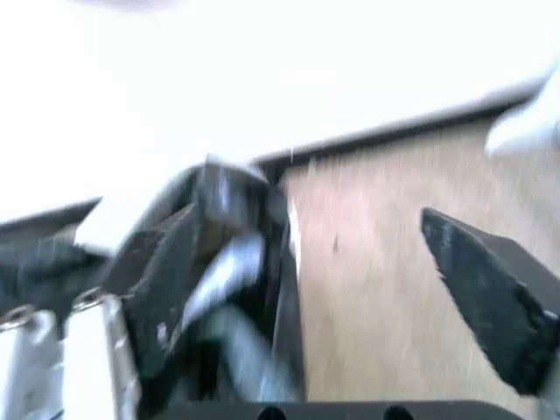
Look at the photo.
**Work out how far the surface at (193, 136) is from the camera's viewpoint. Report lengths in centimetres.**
63.7 centimetres

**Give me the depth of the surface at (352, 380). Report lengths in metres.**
0.455 metres

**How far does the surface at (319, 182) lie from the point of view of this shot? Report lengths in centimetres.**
72.2 centimetres

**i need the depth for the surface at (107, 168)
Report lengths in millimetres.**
660 millimetres

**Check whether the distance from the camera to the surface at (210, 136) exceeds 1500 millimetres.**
no

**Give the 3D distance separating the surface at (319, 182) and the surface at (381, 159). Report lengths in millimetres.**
161 millimetres

